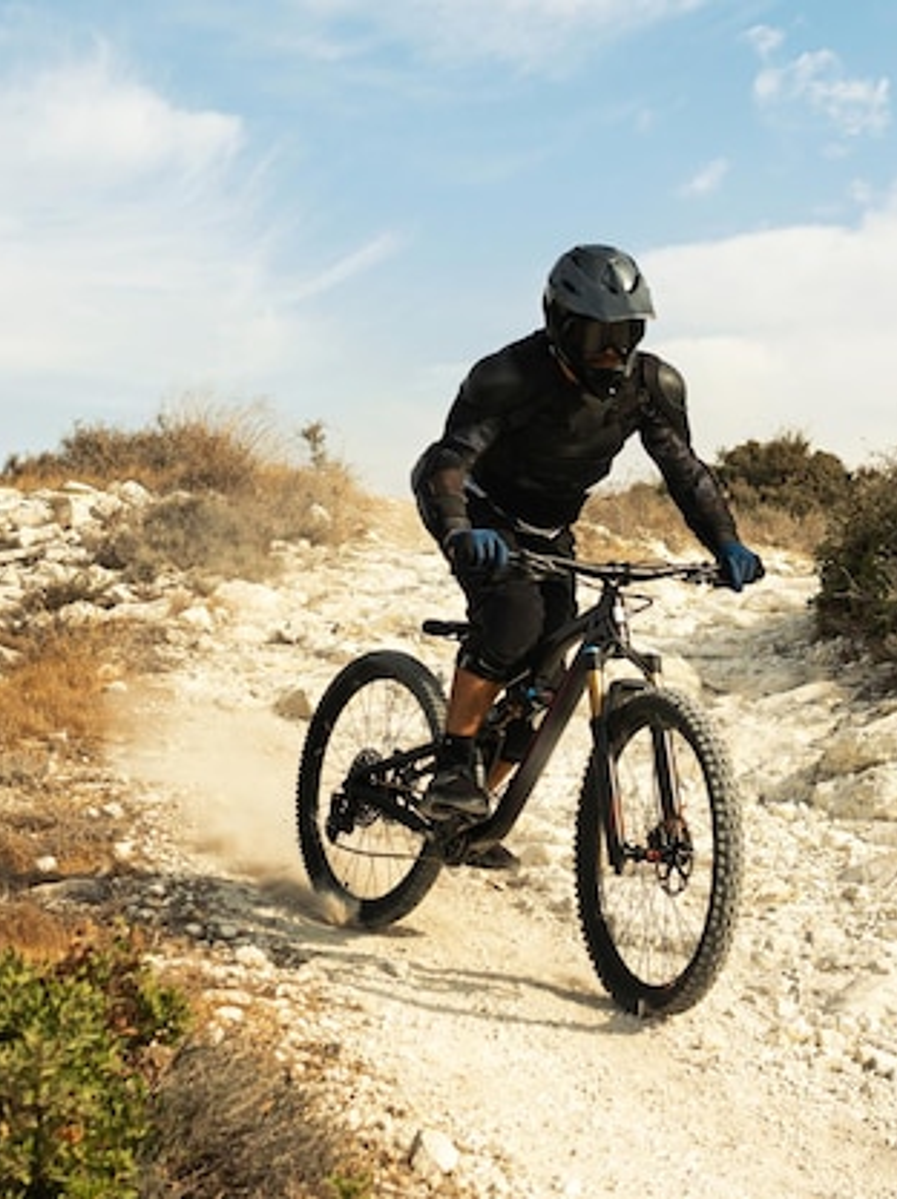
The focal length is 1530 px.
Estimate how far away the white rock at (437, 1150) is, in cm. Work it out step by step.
Opposite edges: (408, 1155), (460, 1155)
Physical span ≈ 14.4 cm
Apparent span = 460 - 408 = 52 px
Depth = focal length × physical span / apparent span = 1530 × 14.4 / 52 = 423.7 cm
